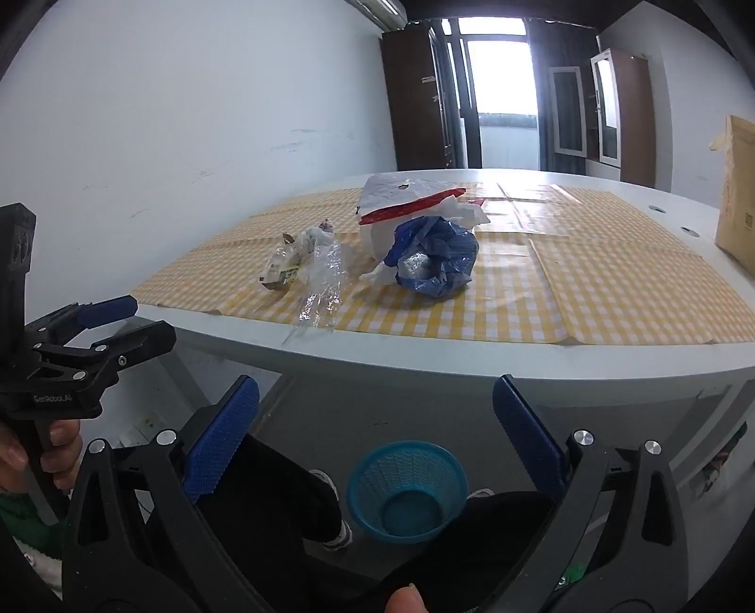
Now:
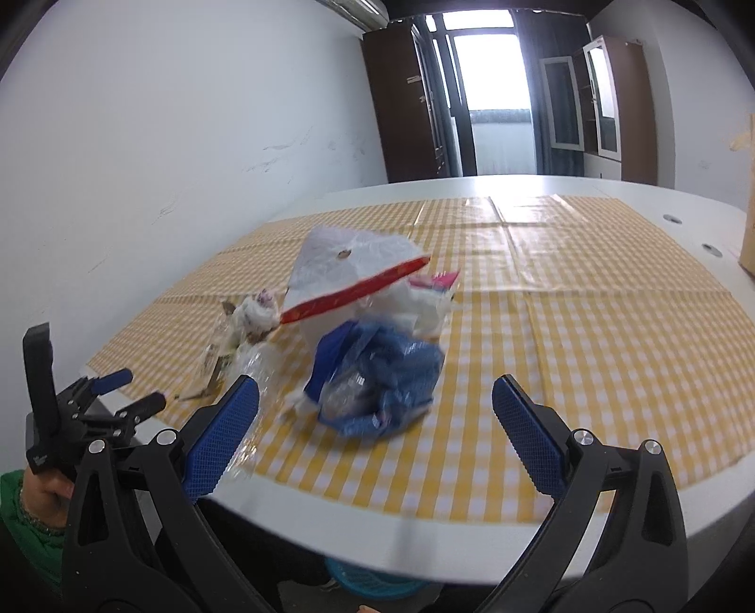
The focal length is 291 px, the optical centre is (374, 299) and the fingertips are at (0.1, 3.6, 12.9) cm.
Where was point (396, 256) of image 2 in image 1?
[442, 188]
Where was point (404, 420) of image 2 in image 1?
[455, 283]
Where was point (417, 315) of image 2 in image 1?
[461, 217]
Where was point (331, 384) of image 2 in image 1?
[405, 255]
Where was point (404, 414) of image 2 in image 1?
[455, 278]
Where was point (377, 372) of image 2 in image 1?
[436, 249]
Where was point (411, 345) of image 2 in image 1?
[460, 231]
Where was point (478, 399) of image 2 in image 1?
[502, 283]
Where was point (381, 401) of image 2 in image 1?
[439, 268]
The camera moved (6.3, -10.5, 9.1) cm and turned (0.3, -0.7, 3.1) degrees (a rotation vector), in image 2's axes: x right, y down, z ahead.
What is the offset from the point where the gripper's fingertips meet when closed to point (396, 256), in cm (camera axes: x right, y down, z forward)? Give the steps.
Same point in image 1: (442, 188)
Lens distortion: too large to triangulate
Depth by eye ≈ 24.8 cm
Right of the camera = (x - centre x) · depth / focal length = (396 - 374) · 24.8 / 291 = 1.9 cm
Down from the camera = (y - centre y) · depth / focal length = (256 - 299) · 24.8 / 291 = -3.7 cm
Offset = (right, down, depth) - fingertips = (1.9, -3.7, 24.8) - (0.1, 3.6, 12.9) = (1.8, -7.3, 11.9) cm
Would closing now pinch that exact spot? no
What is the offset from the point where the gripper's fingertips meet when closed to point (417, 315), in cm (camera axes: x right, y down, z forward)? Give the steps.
Same point in image 1: (461, 217)
Lens distortion: too large to triangulate
Depth by eye ≈ 21.1 cm
Right of the camera = (x - centre x) · depth / focal length = (417 - 374) · 21.1 / 291 = 3.1 cm
Down from the camera = (y - centre y) · depth / focal length = (315 - 299) · 21.1 / 291 = 1.2 cm
Offset = (right, down, depth) - fingertips = (3.1, 1.2, 21.1) - (0.1, 3.6, 12.9) = (3.0, -2.4, 8.2) cm
Would closing now pinch that exact spot? no
